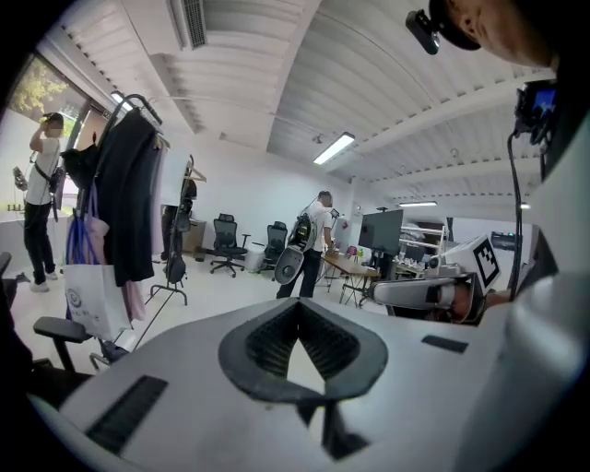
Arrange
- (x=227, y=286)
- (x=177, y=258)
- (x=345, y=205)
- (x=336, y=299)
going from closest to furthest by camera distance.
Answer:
(x=177, y=258)
(x=227, y=286)
(x=336, y=299)
(x=345, y=205)

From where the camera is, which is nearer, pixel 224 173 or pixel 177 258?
pixel 177 258

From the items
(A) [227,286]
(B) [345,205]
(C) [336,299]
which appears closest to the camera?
(A) [227,286]

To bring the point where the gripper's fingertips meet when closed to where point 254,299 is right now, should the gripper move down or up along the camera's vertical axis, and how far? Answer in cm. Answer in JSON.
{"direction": "down", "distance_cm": 90.3}

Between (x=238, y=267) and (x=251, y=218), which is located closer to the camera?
(x=238, y=267)

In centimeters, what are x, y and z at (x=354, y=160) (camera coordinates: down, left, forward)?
(-160.2, -139.1, 290.9)

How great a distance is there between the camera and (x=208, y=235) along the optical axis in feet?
9.237

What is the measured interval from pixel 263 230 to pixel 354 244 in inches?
100.58

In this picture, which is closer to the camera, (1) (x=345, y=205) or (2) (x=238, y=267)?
(2) (x=238, y=267)

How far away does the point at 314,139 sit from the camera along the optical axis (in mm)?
1995

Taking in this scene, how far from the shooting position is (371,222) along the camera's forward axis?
251.2 cm

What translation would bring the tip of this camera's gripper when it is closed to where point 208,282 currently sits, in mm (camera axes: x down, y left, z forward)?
(737, 1283, 1693)

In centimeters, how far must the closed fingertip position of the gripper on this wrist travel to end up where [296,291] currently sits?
232.6

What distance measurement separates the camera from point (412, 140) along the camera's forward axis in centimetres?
163.2

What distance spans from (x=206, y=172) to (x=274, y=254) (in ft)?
7.740

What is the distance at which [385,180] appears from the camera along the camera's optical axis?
127.50 inches

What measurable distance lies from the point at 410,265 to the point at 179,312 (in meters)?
4.395

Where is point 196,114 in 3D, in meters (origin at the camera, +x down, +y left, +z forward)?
(-2.282, 1.942, 1.937)

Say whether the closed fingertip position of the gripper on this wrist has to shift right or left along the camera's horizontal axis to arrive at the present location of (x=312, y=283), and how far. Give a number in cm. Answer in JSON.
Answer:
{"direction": "right", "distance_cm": 20.9}

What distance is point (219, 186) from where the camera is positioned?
279.7cm

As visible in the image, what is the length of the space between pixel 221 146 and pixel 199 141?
0.560 m

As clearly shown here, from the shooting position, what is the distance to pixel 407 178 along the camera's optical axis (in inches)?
103.68

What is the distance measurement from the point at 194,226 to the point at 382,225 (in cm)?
350.2

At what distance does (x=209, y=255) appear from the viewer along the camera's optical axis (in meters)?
2.769

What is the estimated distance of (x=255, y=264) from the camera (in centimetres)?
262.3

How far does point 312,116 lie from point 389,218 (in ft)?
6.741

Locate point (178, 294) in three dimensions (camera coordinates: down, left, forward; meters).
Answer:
(0.782, 1.394, 1.291)
